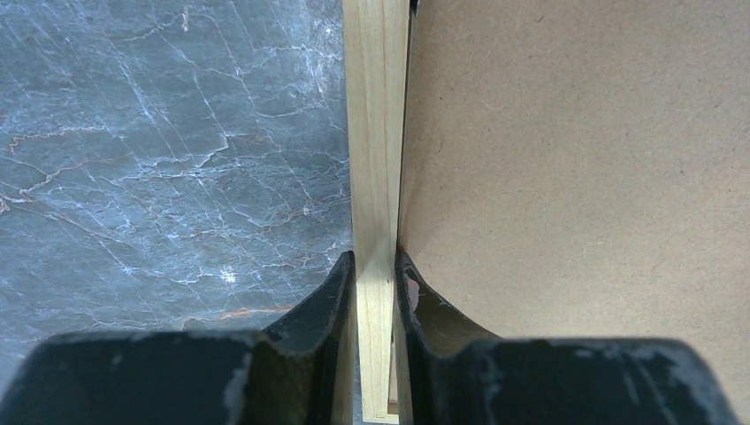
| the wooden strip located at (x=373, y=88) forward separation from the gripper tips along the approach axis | 13 mm |
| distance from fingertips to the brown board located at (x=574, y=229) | 73 mm |
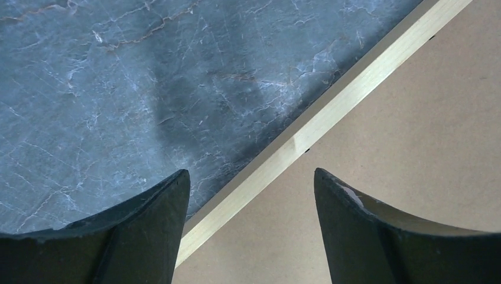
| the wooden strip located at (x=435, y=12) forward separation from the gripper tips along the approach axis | 80 mm |
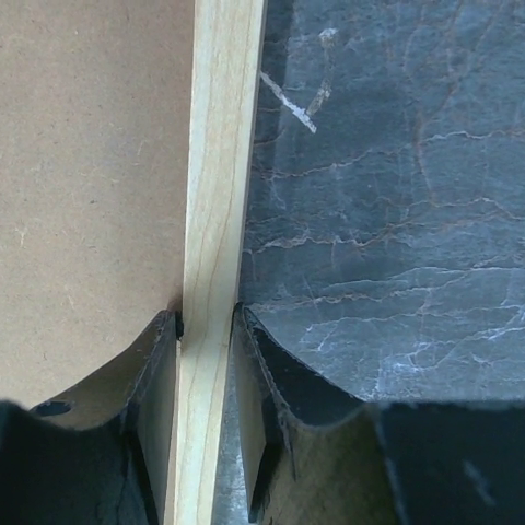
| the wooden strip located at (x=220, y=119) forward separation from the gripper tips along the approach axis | 26 mm |
